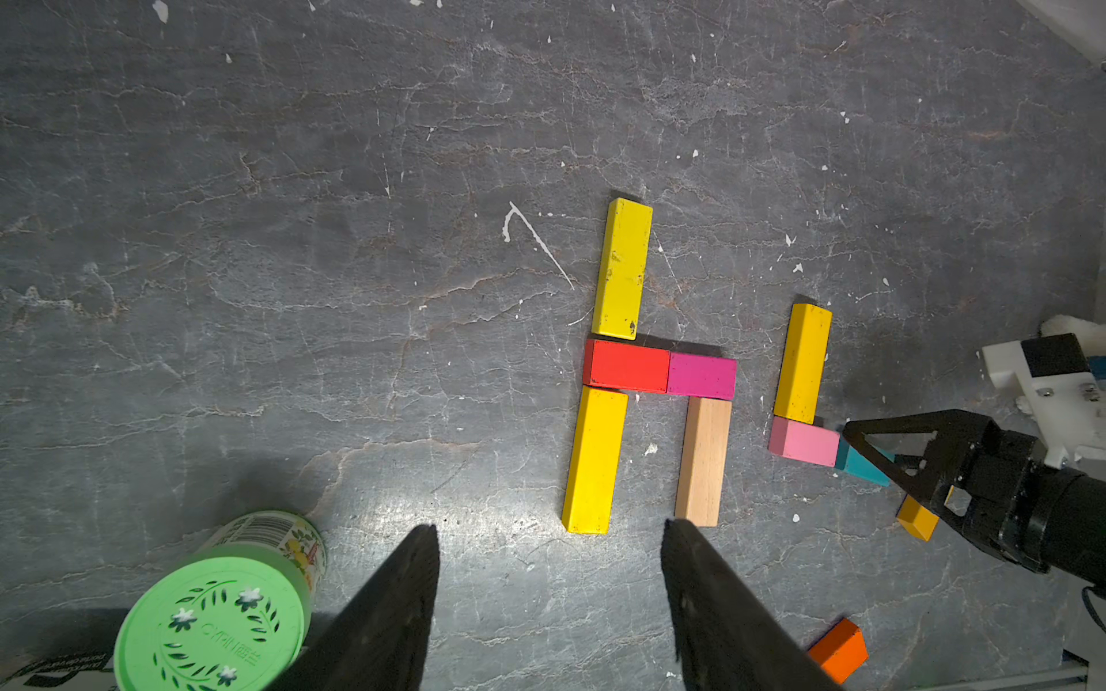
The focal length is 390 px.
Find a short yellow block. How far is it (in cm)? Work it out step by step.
Position in the image: (808, 329)
Endpoints: (793, 419), (813, 305)
Size in pixels = sqrt((813 - 793)**2 + (419 - 305)**2) = 116 px
Actual size ~ 9.0 cm
Distance = focal length * actual size / size in pixels = 390 * 9.0 / 116 = 30.3 cm
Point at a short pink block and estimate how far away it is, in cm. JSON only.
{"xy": [804, 442], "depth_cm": 31.4}
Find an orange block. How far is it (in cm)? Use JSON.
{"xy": [839, 651], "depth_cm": 32.6}
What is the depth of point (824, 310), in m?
0.322
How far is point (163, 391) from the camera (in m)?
0.200
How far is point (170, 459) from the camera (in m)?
0.201
